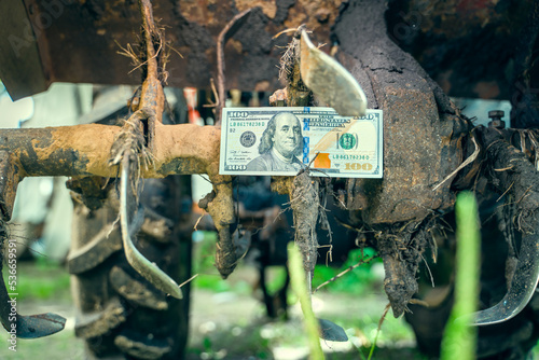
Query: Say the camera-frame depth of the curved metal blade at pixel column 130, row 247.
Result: 0.540 m.
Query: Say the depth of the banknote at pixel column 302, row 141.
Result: 0.627 m.
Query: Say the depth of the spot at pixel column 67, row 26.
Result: 0.815 m.
